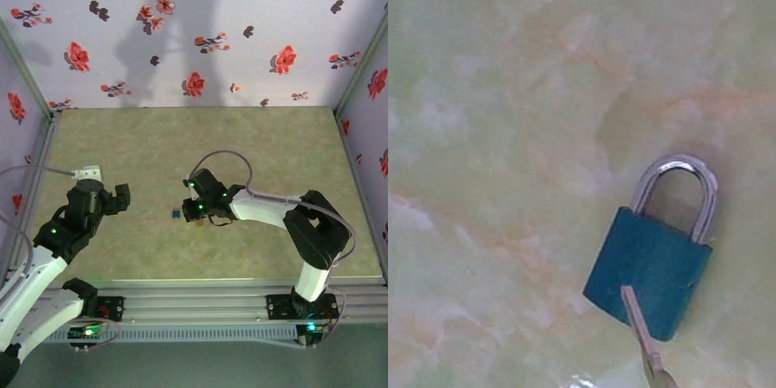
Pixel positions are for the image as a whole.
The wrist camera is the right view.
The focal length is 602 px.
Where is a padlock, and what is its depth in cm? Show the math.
Location: (653, 270)
Endpoints: (612, 221), (707, 262)
Span in pixels = √((707 - 612)² + (262 - 221)²) = 103 px
Real span ≈ 2.5 cm
Distance from the camera = focal length × real span / span in pixels = 602 × 2.5 / 103 = 14.6 cm
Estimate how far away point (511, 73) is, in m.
0.17
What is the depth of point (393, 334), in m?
0.18
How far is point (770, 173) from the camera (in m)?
0.14
